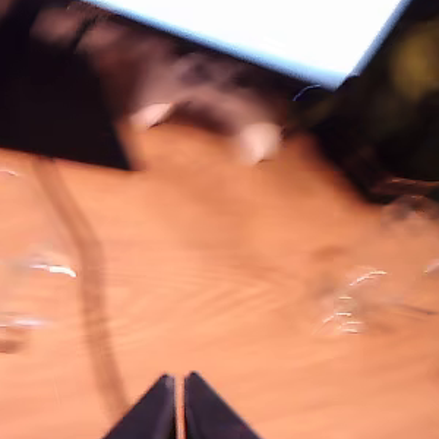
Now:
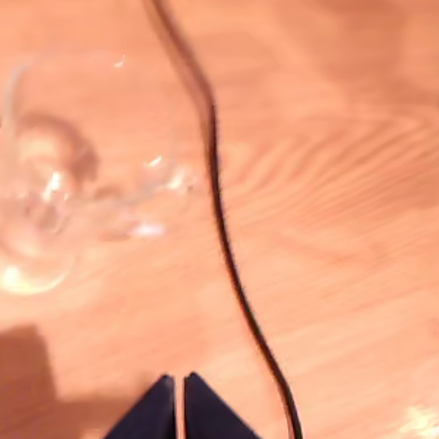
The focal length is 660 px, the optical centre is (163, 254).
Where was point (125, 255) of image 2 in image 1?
[12, 367]
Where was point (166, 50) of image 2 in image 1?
[56, 215]
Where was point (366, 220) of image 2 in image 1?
[230, 356]
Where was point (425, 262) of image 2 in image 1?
[284, 394]
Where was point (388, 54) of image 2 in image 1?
[241, 236]
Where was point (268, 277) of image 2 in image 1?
hidden
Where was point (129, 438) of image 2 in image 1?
on the gripper
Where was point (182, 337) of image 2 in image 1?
out of view
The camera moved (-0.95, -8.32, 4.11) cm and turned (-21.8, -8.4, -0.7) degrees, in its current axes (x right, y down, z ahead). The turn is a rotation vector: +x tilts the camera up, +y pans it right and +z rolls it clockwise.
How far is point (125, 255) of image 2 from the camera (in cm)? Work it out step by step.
Same point in image 1: (12, 367)
Lens distortion: small
With the camera's turn undone = (12, 367) rotated by (21.8, 8.4, 0.7) degrees = (112, 111)
Parallax in y = 111 - 255 = -144 px
Pixels from centre = 111 - 254 = -143 px
Depth = (focal length * move down - pixels from centre * move ahead) / parallax = (660 * (-8.32) - (-143) * 4.11) / (-144) = (-5491.2 - (-587.73)) / (-144) = -4903.47 / (-144) = 34.1 cm
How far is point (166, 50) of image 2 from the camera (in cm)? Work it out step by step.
Same point in image 1: (56, 215)
Lens distortion: small
With the camera's turn undone = (56, 215) rotated by (21.8, 8.4, 0.7) degrees = (151, -55)
Parallax in y = -55 - 50 = -105 px
Pixels from centre = -55 - 254 = -309 px
Depth = (focal length * move down - pixels from centre * move ahead) / parallax = (660 * (-8.32) - (-309) * 4.11) / (-105) = (-5491.2 - (-1269.99)) / (-105) = -4221.21 / (-105) = 40.2 cm
